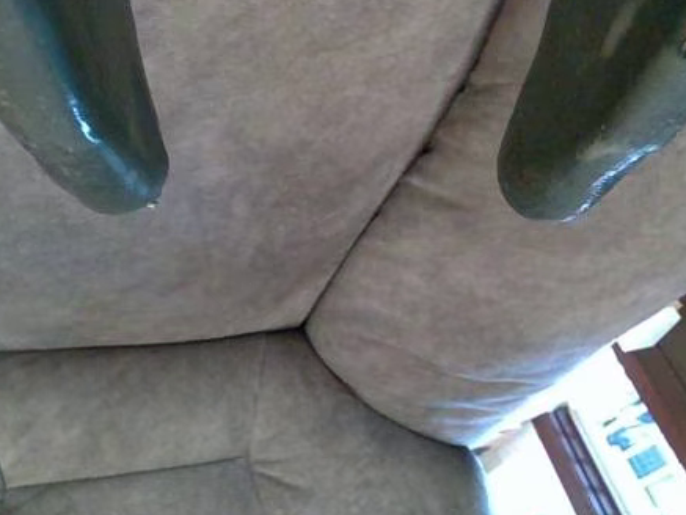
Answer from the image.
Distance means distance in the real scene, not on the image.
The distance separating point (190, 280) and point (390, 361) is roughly 194 mm.
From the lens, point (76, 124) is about 69 mm away.
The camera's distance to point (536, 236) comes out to 463 mm.
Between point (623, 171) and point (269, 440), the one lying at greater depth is point (269, 440).
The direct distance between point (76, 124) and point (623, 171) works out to 67 mm.
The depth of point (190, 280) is 558 mm.
